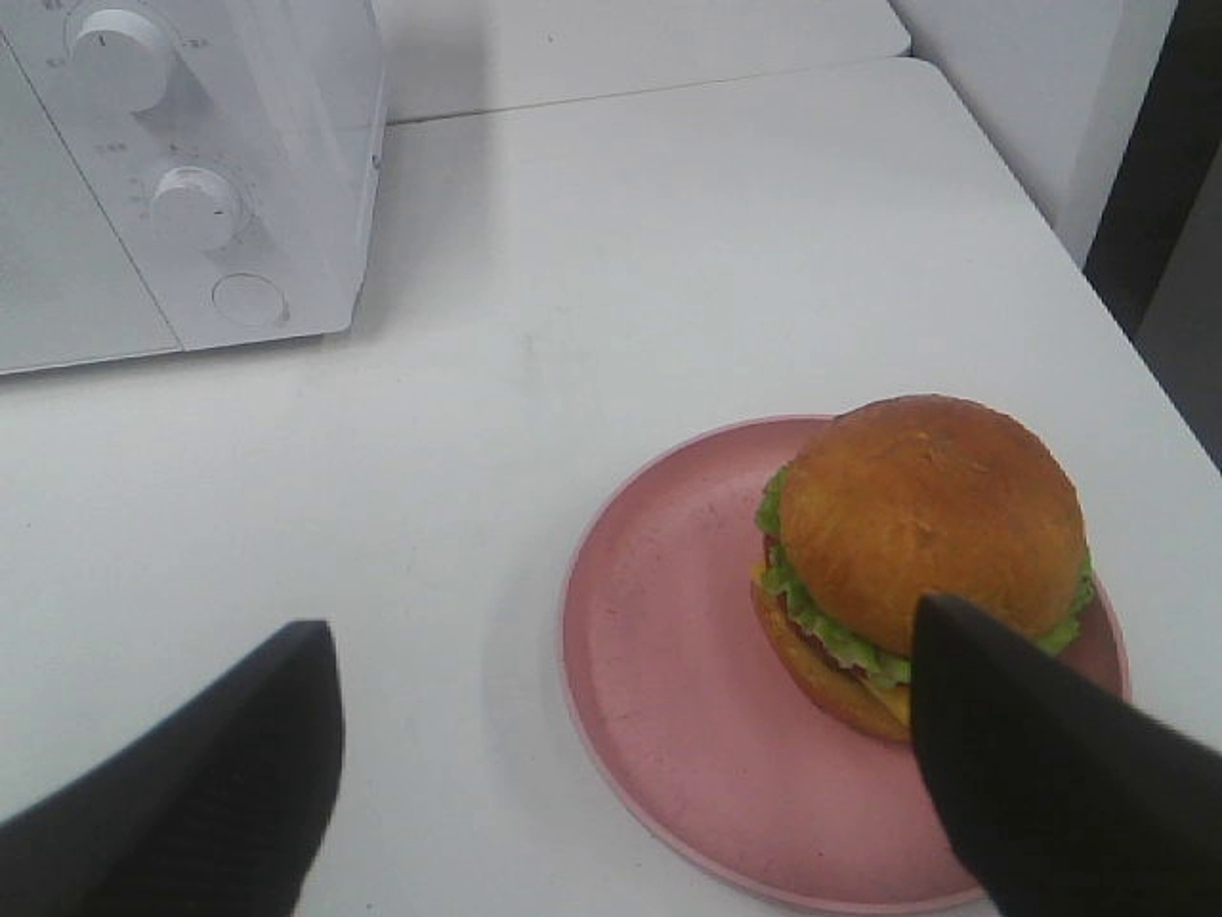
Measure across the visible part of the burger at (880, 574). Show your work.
Physical size ~ 12.2 cm
Edge pixels: (769, 639), (1062, 470)
Size in pixels = sqrt((1062 - 769)**2 + (639 - 470)**2) = 338 px
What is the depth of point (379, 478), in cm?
47.5
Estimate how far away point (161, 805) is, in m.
0.076
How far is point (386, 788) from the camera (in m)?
0.369
